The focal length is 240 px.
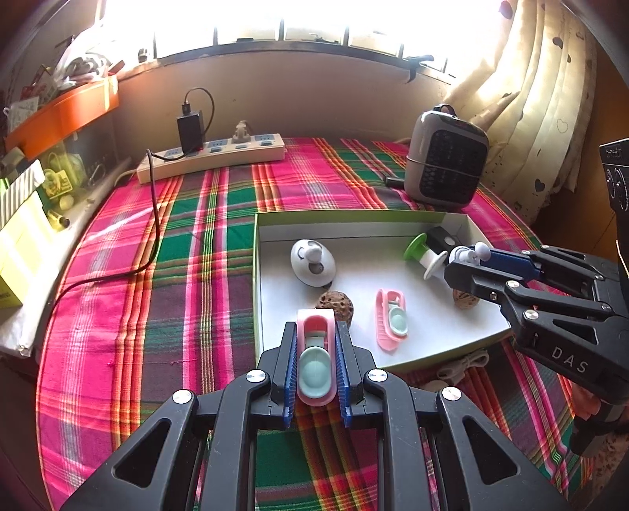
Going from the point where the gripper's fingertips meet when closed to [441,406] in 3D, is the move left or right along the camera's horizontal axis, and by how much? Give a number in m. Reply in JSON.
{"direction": "right", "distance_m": 0.040}

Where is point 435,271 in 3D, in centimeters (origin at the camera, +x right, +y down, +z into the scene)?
(12.1, 0.4, 22.1)

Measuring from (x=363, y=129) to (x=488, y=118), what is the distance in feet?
1.04

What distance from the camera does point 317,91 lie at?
0.42 meters

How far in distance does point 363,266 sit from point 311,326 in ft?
0.39

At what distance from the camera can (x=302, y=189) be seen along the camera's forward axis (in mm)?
300

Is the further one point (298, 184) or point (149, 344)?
point (298, 184)

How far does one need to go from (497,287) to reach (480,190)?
1.374ft

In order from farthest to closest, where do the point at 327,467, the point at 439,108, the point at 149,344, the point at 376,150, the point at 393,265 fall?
the point at 376,150 > the point at 439,108 > the point at 393,265 > the point at 149,344 > the point at 327,467

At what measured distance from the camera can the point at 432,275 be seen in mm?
217

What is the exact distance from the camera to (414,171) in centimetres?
27.7

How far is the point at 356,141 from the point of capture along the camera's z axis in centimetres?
46.9

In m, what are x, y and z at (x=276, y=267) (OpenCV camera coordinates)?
(-0.032, 0.000, 0.207)

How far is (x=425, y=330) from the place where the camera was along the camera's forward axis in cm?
17.7

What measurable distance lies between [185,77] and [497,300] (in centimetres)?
58.8

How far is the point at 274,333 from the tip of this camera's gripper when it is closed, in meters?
0.05

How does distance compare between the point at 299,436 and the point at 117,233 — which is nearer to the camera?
the point at 299,436

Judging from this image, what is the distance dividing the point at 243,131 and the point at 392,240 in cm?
30.0

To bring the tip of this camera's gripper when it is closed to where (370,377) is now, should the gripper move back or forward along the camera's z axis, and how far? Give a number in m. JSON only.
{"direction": "back", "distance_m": 0.056}

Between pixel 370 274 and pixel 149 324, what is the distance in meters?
0.20

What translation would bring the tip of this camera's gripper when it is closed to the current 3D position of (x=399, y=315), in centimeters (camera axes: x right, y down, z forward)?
(5.9, -0.2, 2.8)

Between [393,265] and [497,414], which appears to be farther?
[393,265]

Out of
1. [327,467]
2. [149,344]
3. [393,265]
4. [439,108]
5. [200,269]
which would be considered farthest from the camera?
[439,108]

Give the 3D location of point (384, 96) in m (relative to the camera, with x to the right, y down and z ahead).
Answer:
(0.162, -0.394, 0.441)

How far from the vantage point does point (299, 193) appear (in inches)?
11.46

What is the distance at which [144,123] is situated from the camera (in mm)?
360

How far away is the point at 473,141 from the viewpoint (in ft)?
0.75
